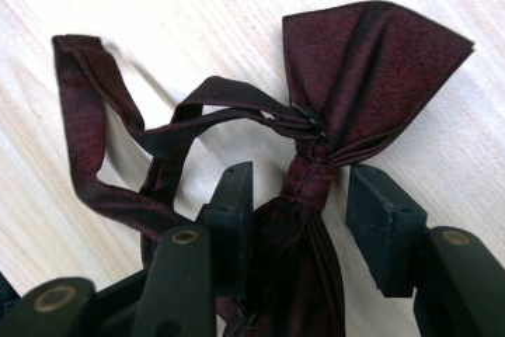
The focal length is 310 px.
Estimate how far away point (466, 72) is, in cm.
11.0
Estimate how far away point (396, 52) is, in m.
0.096
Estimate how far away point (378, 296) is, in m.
0.120
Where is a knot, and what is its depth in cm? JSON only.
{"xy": [309, 179], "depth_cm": 8.6}
